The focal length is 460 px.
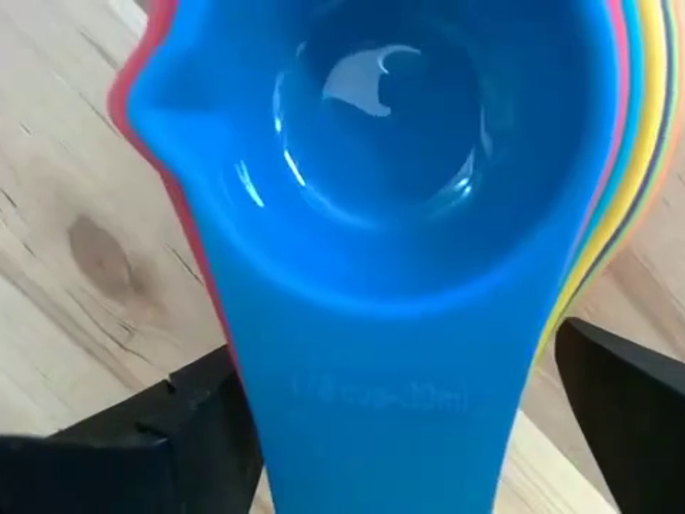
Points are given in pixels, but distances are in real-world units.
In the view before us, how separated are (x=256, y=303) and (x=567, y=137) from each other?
4.7 centimetres

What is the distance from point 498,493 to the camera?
5.66 inches

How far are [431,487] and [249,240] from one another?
4.5cm

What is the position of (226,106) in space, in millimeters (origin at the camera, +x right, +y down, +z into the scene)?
(-17, -23, 72)

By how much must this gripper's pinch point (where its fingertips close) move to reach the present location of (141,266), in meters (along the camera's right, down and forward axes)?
(-0.083, -0.016, 0.043)

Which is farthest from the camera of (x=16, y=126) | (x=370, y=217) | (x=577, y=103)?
(x=16, y=126)

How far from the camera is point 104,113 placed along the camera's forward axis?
142 mm

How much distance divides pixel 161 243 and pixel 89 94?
47 millimetres

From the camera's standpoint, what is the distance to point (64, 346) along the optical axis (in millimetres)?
164

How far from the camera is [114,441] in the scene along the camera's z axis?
0.06m

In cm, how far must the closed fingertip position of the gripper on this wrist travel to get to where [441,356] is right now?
4.9

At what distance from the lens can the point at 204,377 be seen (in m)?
0.08

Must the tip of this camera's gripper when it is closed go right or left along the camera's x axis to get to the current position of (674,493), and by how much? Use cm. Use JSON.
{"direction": "right", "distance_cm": 3.0}

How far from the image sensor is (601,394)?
84 mm

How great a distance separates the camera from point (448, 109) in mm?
98

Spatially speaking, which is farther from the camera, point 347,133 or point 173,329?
point 173,329

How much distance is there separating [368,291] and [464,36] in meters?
0.06

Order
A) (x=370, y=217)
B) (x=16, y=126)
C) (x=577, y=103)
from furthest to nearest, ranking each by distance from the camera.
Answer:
(x=16, y=126) → (x=370, y=217) → (x=577, y=103)

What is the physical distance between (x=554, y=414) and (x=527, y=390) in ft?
0.04

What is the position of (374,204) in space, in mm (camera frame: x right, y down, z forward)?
(6, -10, 90)

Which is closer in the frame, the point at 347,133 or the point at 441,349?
the point at 441,349

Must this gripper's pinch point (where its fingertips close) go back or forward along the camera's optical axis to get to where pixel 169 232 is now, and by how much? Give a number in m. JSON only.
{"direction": "forward", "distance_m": 0.039}

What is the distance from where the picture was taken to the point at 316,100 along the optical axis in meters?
0.10

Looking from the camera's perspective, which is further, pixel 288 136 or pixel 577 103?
pixel 288 136

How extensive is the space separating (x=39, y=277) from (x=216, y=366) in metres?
0.11

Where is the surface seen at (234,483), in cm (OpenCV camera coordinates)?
(-1.8, 3.8, 7.9)

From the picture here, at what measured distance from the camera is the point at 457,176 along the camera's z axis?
0.10m
